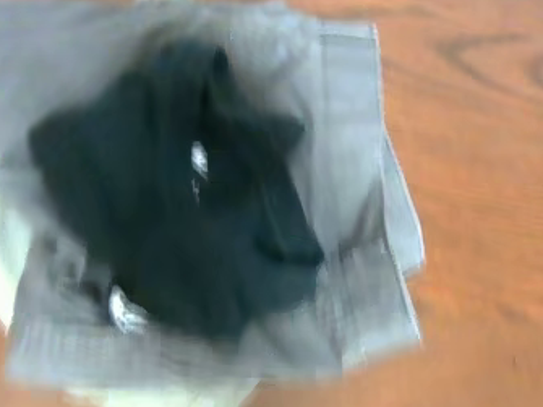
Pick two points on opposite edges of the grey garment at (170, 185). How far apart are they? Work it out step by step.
Actual span ≈ 24.6 cm
Opposite edges: (0, 193), (400, 175)
Span in pixels = √((400 - 0)² + (193 - 175)²) = 400 px
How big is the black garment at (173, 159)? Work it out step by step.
Actual span ≈ 15.5 cm
Opposite edges: (123, 76), (266, 314)
Span in pixels = √((266 - 123)² + (314 - 76)²) = 278 px
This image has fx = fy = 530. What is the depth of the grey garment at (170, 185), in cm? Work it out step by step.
Depth = focal length · actual span / span in pixels = 530 · 24.6 / 400 = 32.6 cm
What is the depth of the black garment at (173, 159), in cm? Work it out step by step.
Depth = focal length · actual span / span in pixels = 530 · 15.5 / 278 = 29.6 cm
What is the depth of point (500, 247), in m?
0.454
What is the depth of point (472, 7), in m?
0.508
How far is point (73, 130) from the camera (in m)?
0.270
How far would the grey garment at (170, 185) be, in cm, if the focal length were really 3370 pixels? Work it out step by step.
Depth = focal length · actual span / span in pixels = 3370 · 24.6 / 400 = 207.3 cm
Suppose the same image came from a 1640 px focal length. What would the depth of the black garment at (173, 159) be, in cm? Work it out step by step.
Depth = focal length · actual span / span in pixels = 1640 · 15.5 / 278 = 91.4 cm
